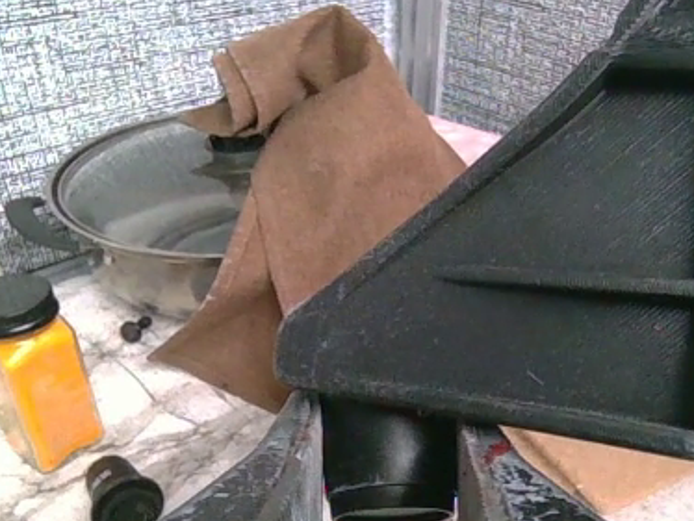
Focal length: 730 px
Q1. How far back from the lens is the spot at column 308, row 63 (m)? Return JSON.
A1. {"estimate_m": 0.529}

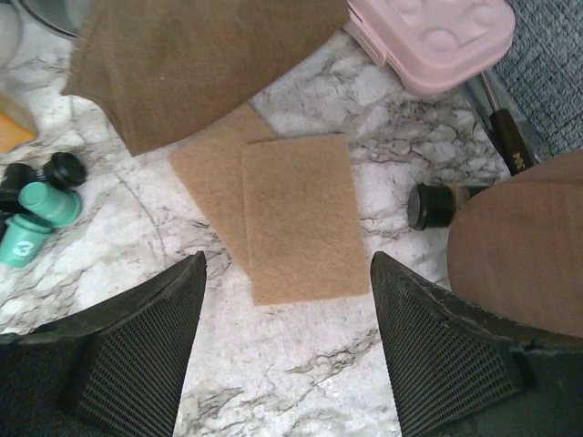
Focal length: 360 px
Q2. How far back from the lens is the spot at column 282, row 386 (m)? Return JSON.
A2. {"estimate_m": 0.294}

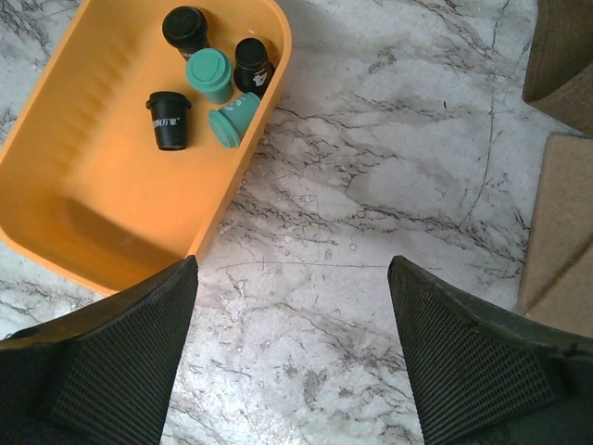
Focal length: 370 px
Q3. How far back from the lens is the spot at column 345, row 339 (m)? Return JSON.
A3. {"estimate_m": 0.297}

